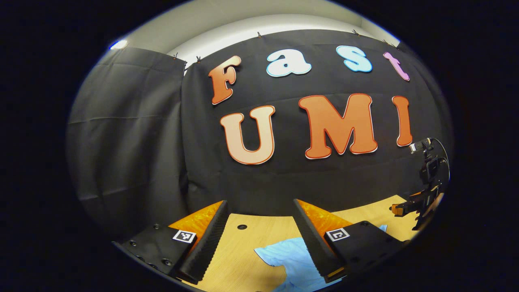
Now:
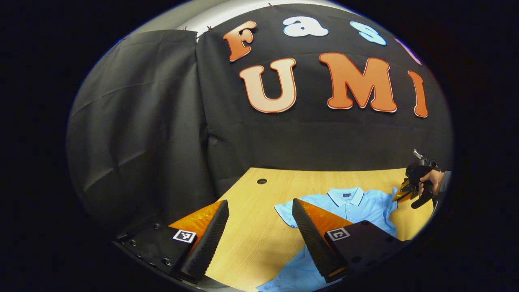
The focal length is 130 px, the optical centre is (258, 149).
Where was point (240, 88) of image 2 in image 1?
[220, 136]
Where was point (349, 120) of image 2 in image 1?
[327, 168]
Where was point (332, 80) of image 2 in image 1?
[310, 129]
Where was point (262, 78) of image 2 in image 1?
[242, 127]
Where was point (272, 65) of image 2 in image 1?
[252, 113]
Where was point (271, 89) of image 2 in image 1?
[250, 140]
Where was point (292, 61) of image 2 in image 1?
[272, 108]
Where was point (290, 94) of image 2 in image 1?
[268, 146]
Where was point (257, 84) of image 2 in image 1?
[236, 134]
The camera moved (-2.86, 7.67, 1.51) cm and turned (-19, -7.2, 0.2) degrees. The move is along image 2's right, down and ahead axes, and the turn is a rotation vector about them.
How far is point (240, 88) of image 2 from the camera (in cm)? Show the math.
In image 1: (220, 136)
Lens distortion: too large to triangulate
Depth ~ 67.0 cm
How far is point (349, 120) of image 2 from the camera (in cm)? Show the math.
In image 1: (327, 168)
Lens distortion: too large to triangulate
Depth ~ 50.7 cm
